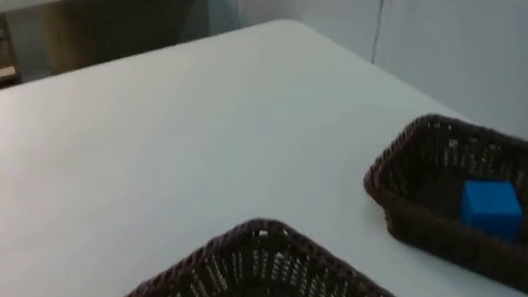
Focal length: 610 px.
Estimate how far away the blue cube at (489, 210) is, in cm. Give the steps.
Physical span ≈ 5.9 cm
Edges: (461, 209), (520, 212)
Span in the image = sqrt((520 - 461)^2 + (212 - 209)^2) = 59 px
Distance from the camera = focal length * physical span / span in the image = 610 * 5.9 / 59 = 61.0 cm
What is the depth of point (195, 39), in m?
1.429
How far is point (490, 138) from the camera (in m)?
0.723
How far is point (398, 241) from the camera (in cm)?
67.3
